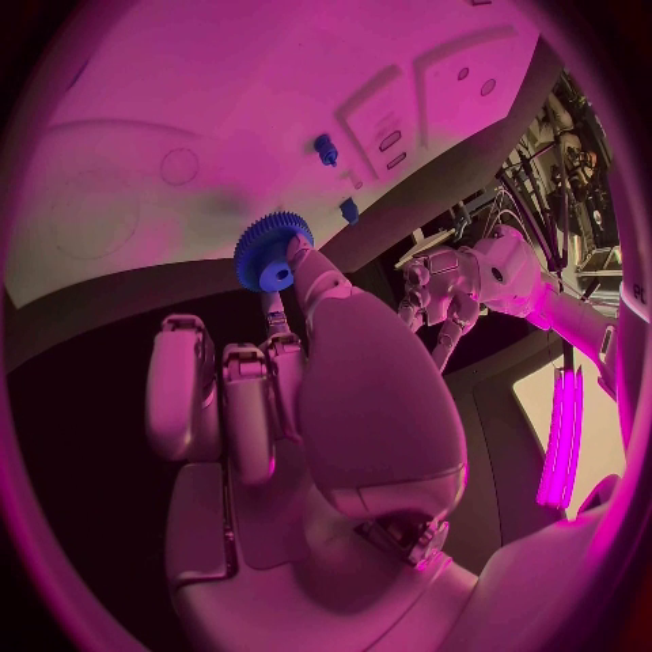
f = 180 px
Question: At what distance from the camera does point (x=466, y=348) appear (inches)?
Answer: 90.4 inches.

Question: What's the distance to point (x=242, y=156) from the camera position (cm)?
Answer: 9.6 centimeters.

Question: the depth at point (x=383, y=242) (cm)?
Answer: 53.5 centimeters.

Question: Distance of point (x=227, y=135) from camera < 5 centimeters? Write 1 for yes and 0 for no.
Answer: 0

